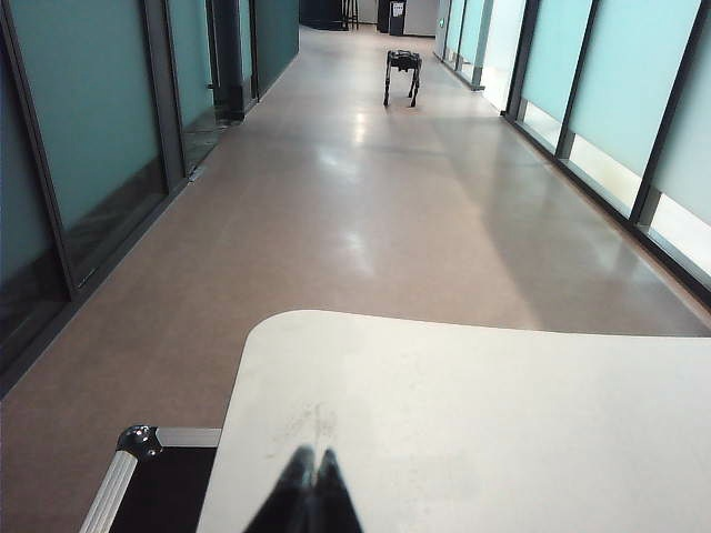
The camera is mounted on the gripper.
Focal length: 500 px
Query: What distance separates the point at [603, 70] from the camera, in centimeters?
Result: Looks like 292.4cm.
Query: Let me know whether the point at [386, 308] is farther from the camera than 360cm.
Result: Nope.
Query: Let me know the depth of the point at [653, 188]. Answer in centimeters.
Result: Maybe 243.8cm.
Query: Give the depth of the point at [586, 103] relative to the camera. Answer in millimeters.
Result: The point at [586, 103] sits about 3137mm away.
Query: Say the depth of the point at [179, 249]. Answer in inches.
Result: I'd estimate 84.6in.
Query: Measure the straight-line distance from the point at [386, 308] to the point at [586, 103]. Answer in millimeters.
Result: 2168mm
